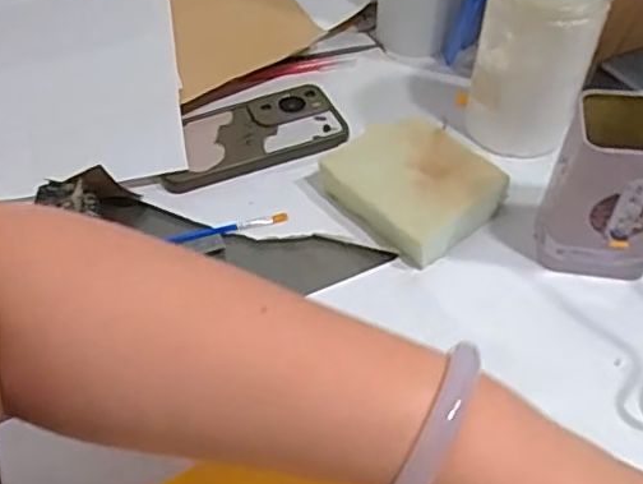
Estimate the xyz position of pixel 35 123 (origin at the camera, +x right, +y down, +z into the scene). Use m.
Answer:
(-0.273, -0.113, 0.657)

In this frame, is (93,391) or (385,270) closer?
(93,391)

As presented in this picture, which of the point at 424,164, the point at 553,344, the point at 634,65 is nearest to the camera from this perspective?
the point at 553,344

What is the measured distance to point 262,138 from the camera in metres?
0.601

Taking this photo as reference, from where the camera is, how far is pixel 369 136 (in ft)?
1.875

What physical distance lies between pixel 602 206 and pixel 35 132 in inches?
19.48

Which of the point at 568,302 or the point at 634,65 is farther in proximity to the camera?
the point at 634,65

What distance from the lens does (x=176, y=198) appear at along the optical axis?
57.6 cm

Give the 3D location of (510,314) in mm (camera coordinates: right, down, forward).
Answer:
(126, 48, 497)

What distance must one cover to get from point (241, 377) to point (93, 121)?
1.532 feet

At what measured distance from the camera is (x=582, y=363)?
473mm

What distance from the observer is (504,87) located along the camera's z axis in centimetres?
56.1

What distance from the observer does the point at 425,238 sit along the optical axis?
1.658ft

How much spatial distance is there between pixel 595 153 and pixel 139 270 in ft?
0.977

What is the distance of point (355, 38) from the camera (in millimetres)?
725

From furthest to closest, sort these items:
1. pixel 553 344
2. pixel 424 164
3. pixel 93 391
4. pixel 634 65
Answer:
pixel 634 65 > pixel 424 164 > pixel 553 344 > pixel 93 391

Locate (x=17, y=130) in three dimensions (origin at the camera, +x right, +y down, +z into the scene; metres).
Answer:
(-0.293, -0.107, 0.664)

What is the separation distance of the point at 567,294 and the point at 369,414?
0.273 meters

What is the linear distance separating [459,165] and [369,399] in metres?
0.306

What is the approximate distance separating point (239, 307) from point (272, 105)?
1.192 ft

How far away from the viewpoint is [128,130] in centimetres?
67.9

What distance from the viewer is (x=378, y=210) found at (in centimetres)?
52.2

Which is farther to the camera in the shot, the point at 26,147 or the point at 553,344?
the point at 26,147
